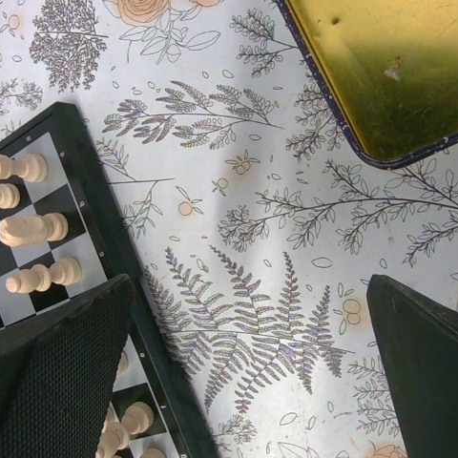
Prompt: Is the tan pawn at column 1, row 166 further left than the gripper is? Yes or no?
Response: Yes.

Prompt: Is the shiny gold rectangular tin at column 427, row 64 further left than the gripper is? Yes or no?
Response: No.

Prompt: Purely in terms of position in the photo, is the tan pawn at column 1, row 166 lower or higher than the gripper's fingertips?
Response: Higher.

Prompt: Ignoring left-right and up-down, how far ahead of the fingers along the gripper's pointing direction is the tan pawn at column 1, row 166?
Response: Around 86 millimeters.

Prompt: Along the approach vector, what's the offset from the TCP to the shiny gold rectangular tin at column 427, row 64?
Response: Around 94 millimeters.

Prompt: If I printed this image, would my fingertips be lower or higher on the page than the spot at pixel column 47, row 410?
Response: Higher.

